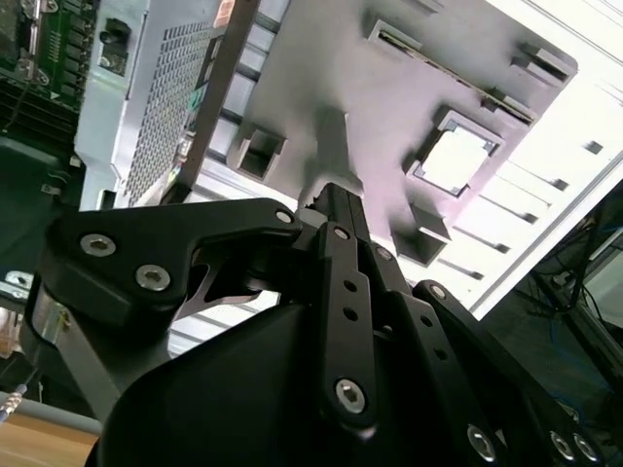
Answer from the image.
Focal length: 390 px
lens-to-grey tray seen at (321, 58) distance (centimetres): 29.8
point-to-point distance the grey tray seen at (321, 58)–the perforated case panel seen at (147, 108) (centimetres): 16.1
the cpu seen at (457, 159) camera distance (centimetres): 31.9
depth reading for the spot at pixel (118, 73) (centimetres): 15.2
nearer the camera, the perforated case panel seen at (147, 108) or the spot at pixel (474, 31): perforated case panel seen at (147, 108)
distance camera to the spot at pixel (555, 328) (centimetres): 157.2
the spot at pixel (607, 242) depth (centimetres): 108.1
the spot at pixel (611, 194) depth value (centimetres): 114.0
